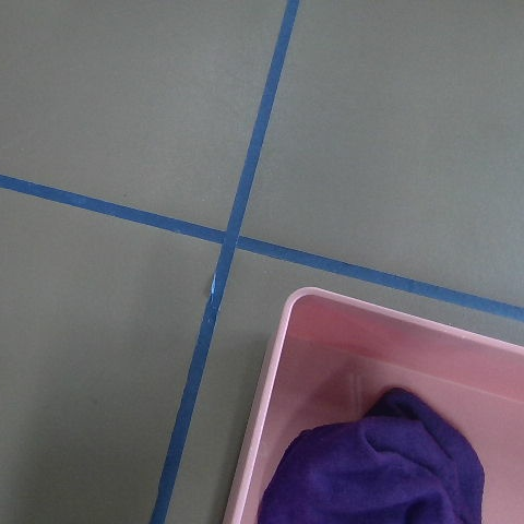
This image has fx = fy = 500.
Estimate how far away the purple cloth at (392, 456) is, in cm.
32.6
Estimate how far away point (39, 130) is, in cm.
40.6
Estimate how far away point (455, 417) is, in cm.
35.0
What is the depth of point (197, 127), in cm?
40.9
